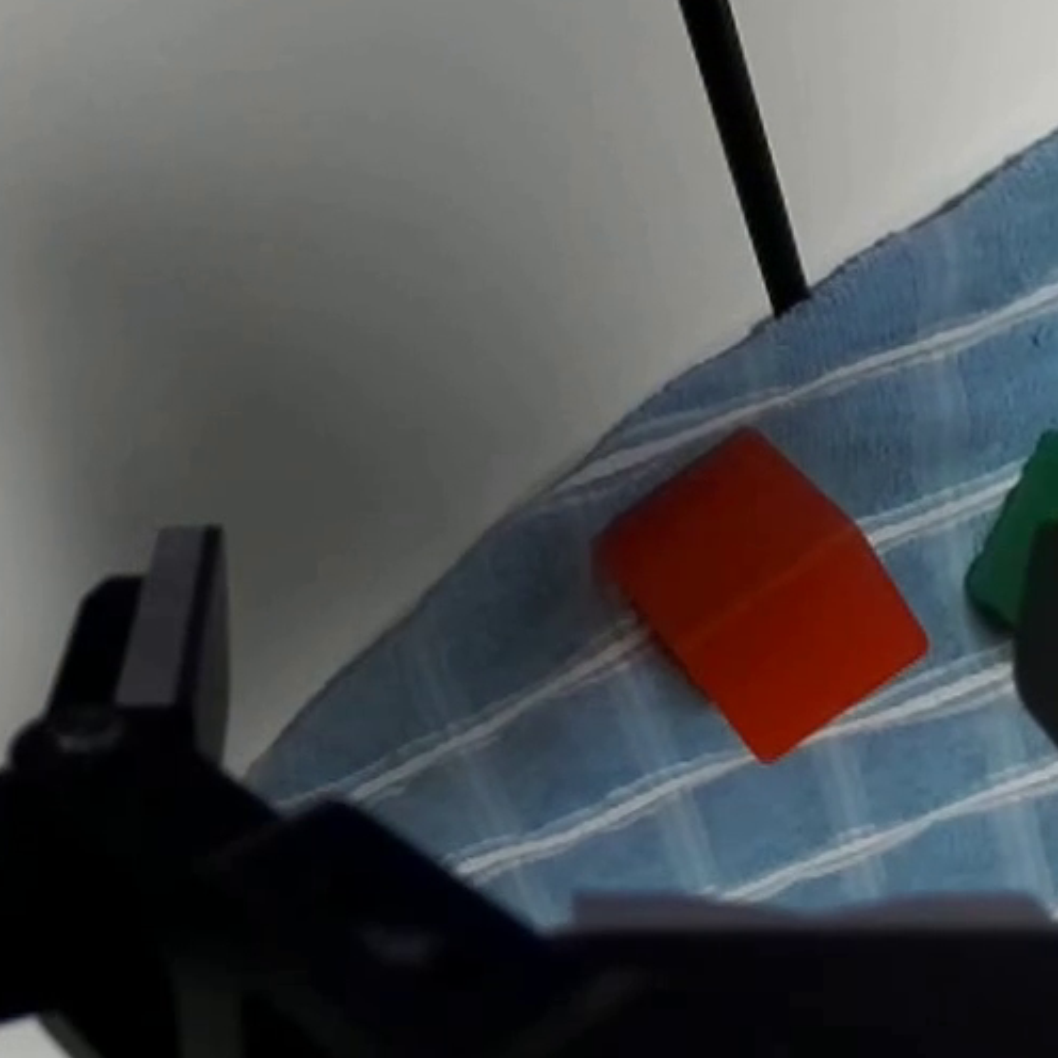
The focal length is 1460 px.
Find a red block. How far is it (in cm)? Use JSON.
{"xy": [739, 562], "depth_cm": 33.9}
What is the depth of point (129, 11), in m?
0.301
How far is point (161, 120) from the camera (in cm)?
31.3
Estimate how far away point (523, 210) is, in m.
0.337
